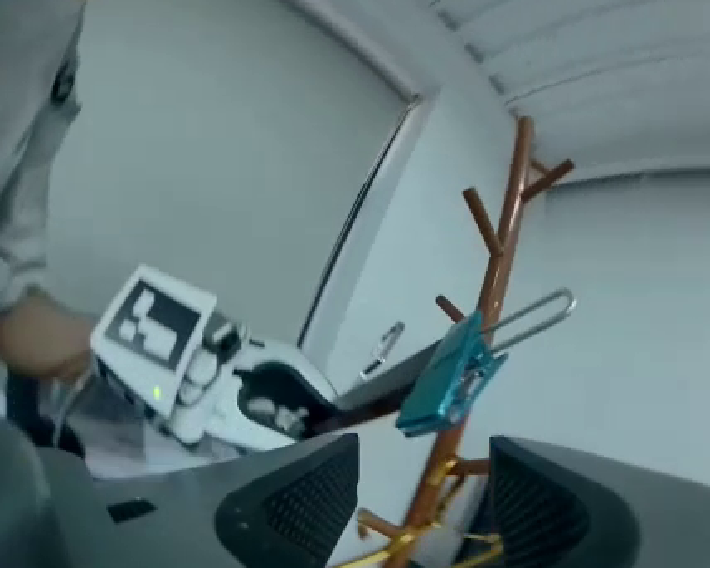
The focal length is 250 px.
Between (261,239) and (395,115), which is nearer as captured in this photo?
(261,239)

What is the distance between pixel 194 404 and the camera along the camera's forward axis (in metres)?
0.16

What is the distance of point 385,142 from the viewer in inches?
47.29

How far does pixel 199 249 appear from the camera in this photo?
80.8 centimetres

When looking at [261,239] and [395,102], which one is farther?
[395,102]

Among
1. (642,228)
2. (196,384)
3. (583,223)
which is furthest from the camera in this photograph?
(583,223)

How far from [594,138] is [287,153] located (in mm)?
1849

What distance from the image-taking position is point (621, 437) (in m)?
0.59

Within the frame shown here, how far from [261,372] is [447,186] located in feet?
3.67

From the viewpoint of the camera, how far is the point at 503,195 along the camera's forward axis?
4.431 ft

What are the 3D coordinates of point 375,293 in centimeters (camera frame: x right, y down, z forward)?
(6.8, 2.9, 83.9)

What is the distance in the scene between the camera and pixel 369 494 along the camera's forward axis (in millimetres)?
777

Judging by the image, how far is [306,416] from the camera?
0.22 meters

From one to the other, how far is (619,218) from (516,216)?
1.56 m

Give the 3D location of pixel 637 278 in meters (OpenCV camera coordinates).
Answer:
(1.451, -0.089, 0.806)

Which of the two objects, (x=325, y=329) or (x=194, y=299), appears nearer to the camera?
(x=194, y=299)

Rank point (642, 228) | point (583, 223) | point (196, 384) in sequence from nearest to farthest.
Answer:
point (196, 384)
point (642, 228)
point (583, 223)

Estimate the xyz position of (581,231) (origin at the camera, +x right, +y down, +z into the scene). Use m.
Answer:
(1.417, -0.393, 1.204)

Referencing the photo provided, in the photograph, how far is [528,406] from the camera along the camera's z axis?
3.472ft

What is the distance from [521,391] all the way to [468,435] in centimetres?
40.8

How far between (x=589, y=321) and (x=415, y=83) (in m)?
1.63

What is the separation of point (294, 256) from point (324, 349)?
0.36 metres

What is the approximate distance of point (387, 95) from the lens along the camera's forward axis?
1.23 metres
